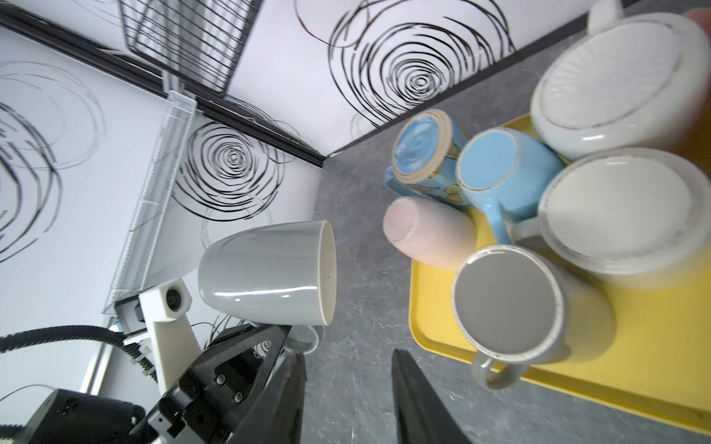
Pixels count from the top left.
Q1. What's the straight-line gap from fingertip to the pink mug at [427, 230]?
A1. 8.2 inches

Q2. How far is the grey mug at [265, 273] from me, looking through this camera?
A2. 7.4 inches

Q3. quick check: the grey mug at [265, 273] left or right of the tool tip
A3. left

Q4. What planar nudge makes the fingers point straight at the light blue mug at [504, 169]?
A4. right 5.2 inches, up 1.2 inches

Q5. Please estimate how far the light blue mug at [504, 169] lies ahead of the gripper tips along its pointing axis.
A5. 5.5 inches

